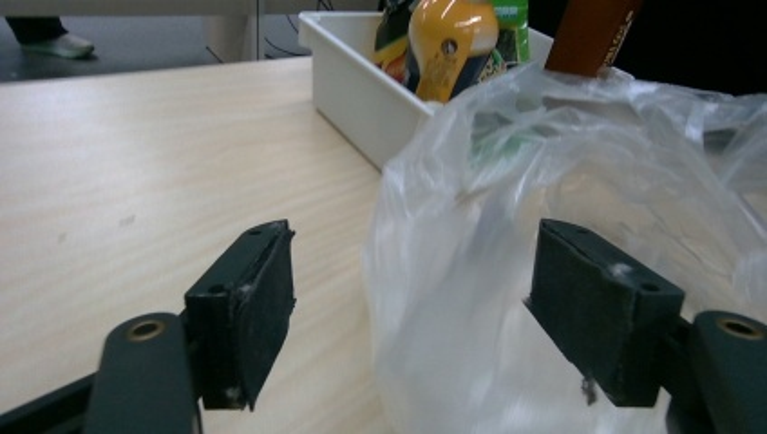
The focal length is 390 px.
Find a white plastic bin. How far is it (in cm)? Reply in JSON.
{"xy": [357, 85], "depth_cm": 31.3}
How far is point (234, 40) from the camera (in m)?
1.701
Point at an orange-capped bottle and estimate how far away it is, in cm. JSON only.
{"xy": [447, 40], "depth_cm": 24.8}
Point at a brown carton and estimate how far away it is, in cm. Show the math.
Position in the image: (590, 29)
Edge pixels: (561, 23), (621, 45)
Size in pixels = sqrt((621 - 561)^2 + (45 - 23)^2) = 64 px
True size: about 5.8 cm
Distance = focal length * true size / size in pixels = 390 * 5.8 / 64 = 35.3 cm
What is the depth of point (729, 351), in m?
0.057
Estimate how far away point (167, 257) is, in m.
0.228
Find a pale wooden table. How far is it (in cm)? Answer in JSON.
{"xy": [154, 172], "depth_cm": 27.9}
